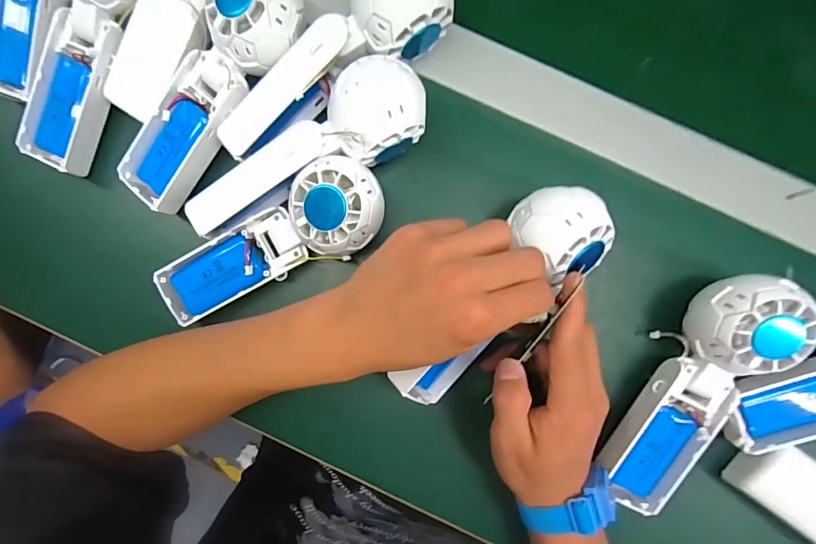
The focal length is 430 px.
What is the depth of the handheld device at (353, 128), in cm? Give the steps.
Opposite edges: (195, 231), (419, 77)
Real span ≈ 18.3 cm
Apparent span = √((419 - 195)² + (231 - 77)²) = 272 px
Distance = focal length × real span / apparent span = 430 × 18.3 / 272 = 28.9 cm
